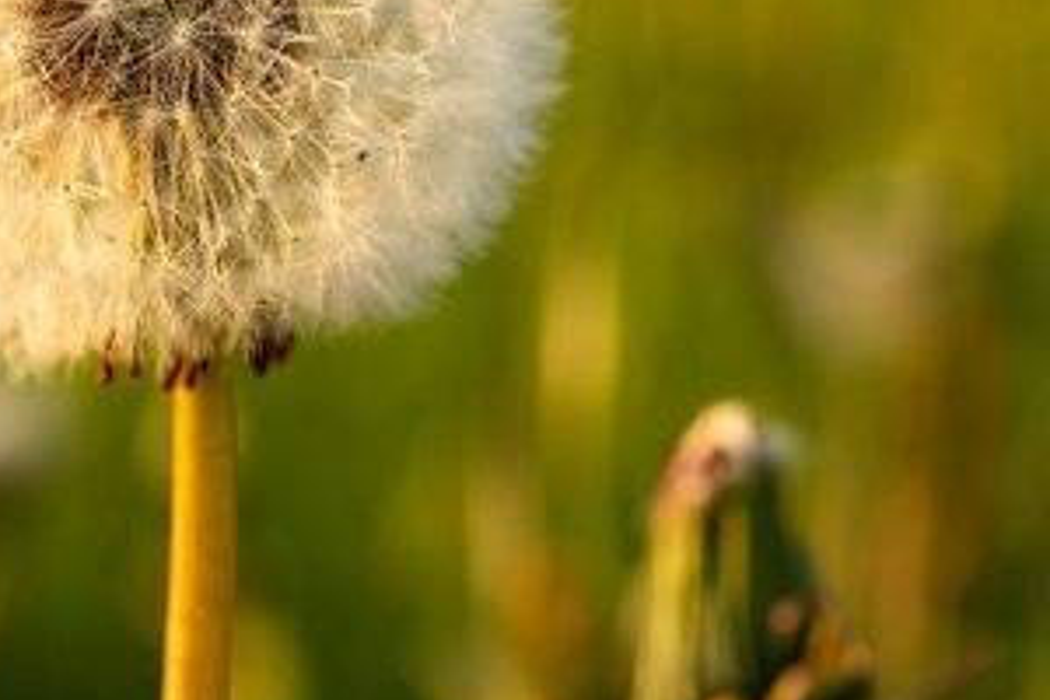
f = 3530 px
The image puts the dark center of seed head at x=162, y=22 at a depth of 7.7 inches.
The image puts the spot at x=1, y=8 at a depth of 7.8 inches.
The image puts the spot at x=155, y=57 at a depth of 7.6 inches.
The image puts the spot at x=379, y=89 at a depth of 7.8 inches.
